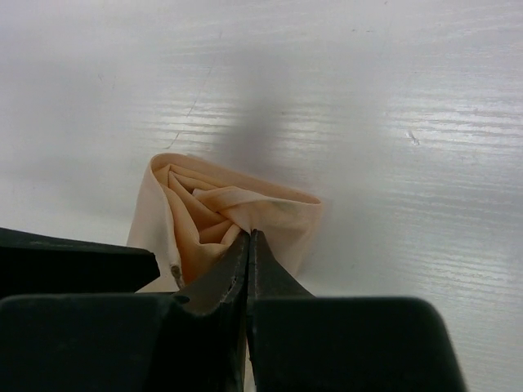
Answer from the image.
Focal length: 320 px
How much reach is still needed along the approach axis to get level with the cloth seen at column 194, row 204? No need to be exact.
13 millimeters from the fingertips.
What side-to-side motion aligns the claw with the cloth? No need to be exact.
Close to 26 millimeters left.
